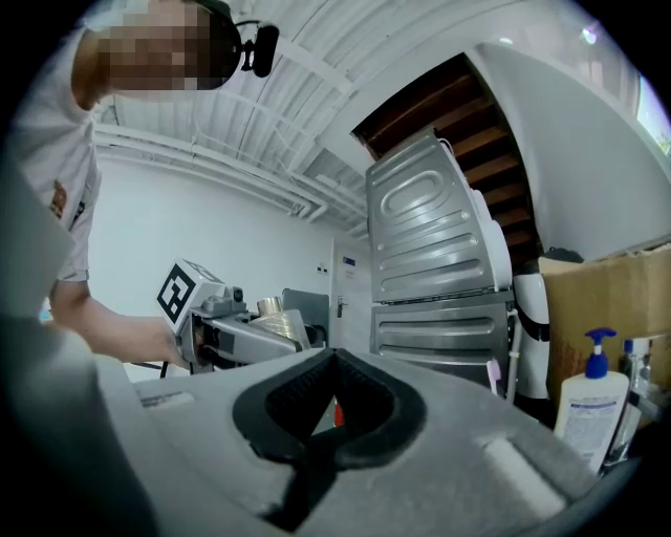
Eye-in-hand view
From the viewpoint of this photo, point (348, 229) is 3.03 meters away.
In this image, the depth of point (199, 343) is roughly 0.13 meters.
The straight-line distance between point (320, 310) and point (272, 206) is 1.61 meters.
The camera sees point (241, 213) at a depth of 1.78 meters.
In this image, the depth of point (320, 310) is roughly 1.97 meters.
